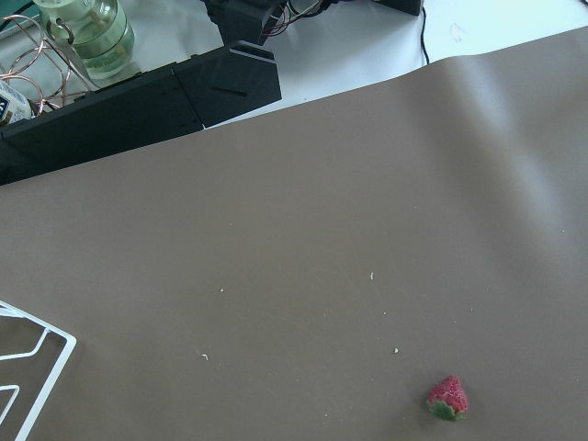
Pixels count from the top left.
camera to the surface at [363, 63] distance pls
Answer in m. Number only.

0.594

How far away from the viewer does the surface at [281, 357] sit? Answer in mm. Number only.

396

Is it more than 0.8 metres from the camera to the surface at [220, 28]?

no

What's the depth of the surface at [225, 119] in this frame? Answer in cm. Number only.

54.1

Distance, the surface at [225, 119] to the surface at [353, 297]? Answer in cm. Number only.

28.1

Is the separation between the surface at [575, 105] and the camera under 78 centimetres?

yes

